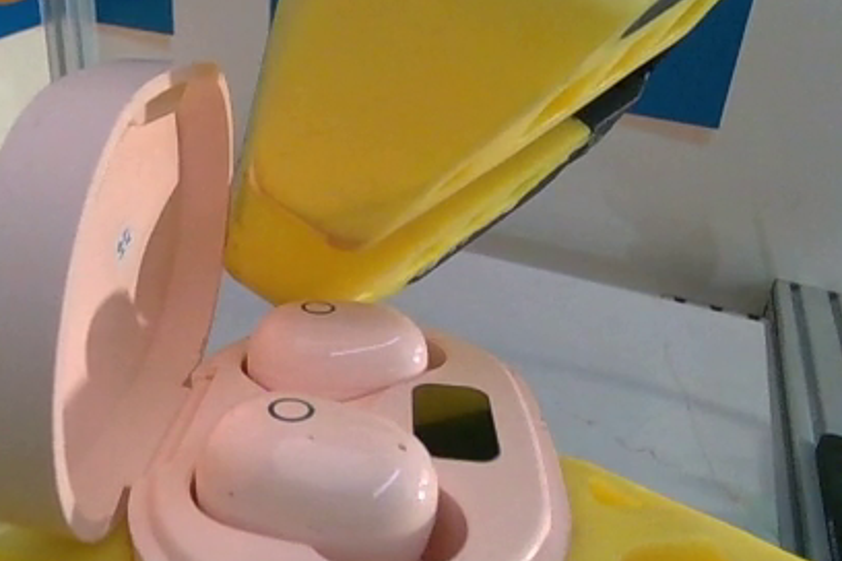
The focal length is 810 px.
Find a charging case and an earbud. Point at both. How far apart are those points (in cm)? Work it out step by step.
Charging case: at (89, 397), depth ≈ 7.4 cm
Earbud: at (325, 475), depth ≈ 6.6 cm
Difference across the image ≈ 2.2 cm
Depth difference = 7.4 - 6.6 = 0.8 cm
Straight-line distance = √(difference across the image² + depth difference²) = √(2.2² + 0.8²) = 2.3 cm
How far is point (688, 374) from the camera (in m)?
0.579
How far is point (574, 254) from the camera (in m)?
0.769
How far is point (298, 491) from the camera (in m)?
0.066
